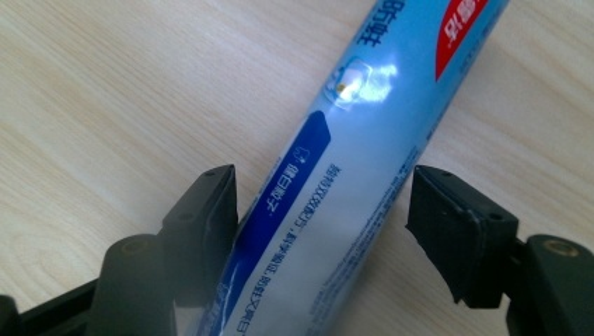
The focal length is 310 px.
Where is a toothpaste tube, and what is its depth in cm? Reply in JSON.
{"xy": [350, 174], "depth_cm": 9.4}
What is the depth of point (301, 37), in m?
0.12
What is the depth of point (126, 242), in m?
0.07
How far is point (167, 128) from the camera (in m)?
0.13
